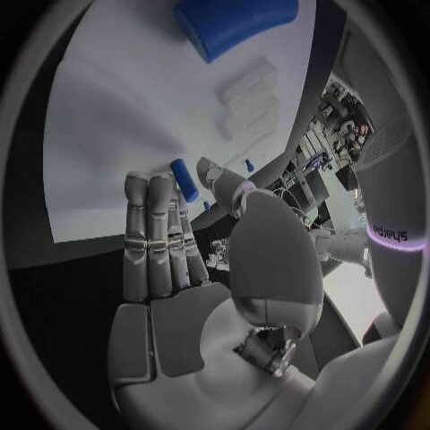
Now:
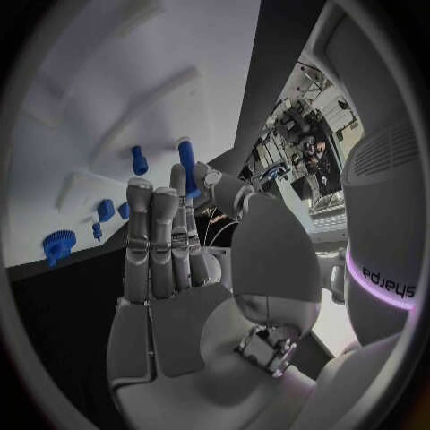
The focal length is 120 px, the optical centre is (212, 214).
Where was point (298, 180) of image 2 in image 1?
[343, 169]
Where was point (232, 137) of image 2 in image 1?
[284, 146]
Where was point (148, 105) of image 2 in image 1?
[256, 142]
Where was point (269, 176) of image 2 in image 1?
[311, 167]
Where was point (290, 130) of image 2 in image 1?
[329, 116]
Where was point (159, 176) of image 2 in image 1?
[244, 173]
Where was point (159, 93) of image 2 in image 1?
[261, 138]
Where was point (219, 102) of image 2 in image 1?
[280, 134]
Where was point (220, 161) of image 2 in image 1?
[275, 161]
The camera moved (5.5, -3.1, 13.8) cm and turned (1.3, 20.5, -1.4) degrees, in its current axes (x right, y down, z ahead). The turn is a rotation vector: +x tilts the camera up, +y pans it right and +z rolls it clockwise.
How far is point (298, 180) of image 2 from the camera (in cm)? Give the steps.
Match in image 1: (343, 169)
Lens distortion: too large to triangulate
Depth ~ 267.7 cm
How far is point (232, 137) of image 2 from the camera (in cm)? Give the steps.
Match in image 1: (284, 146)
Lens distortion: too large to triangulate
Depth ~ 18.2 cm
